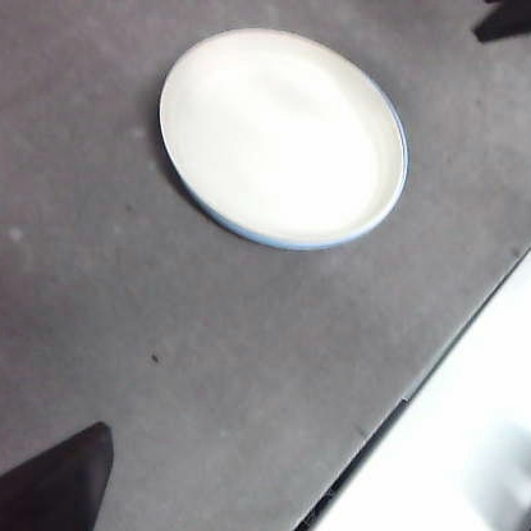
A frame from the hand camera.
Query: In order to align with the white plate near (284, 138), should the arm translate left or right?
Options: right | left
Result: left
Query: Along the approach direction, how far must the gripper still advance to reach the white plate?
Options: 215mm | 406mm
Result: 406mm
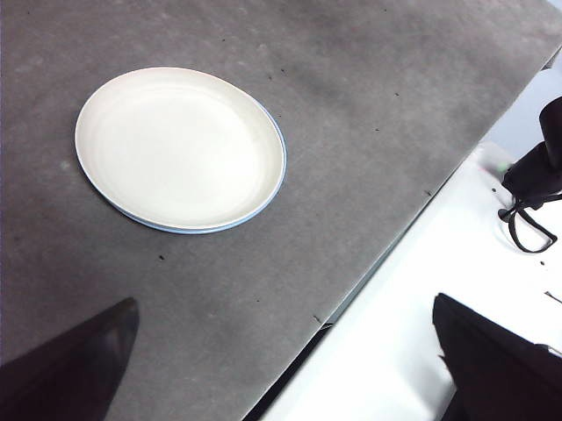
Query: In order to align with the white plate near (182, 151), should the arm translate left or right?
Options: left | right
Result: left
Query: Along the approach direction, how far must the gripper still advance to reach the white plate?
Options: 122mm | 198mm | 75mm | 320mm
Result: 320mm
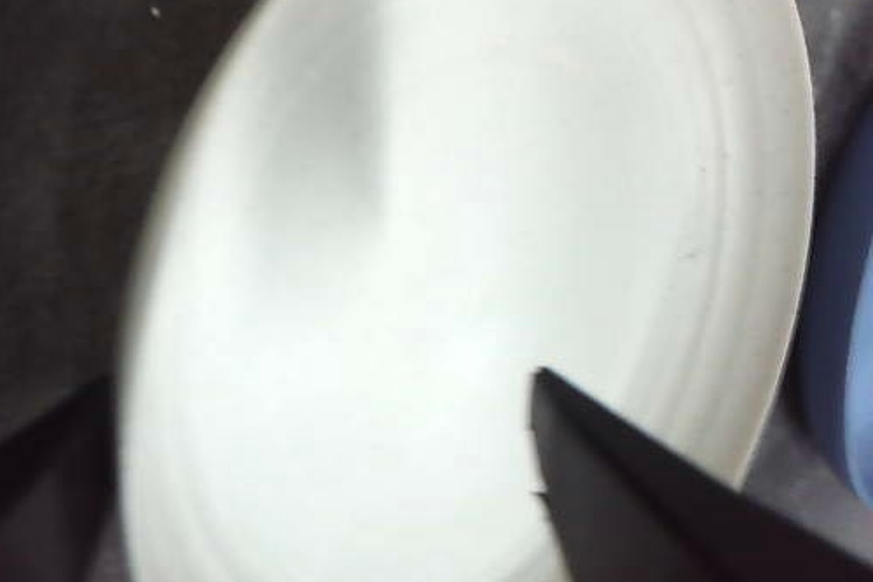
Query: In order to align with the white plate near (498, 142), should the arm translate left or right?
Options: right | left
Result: right
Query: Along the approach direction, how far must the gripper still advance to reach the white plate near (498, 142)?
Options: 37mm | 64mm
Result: 64mm
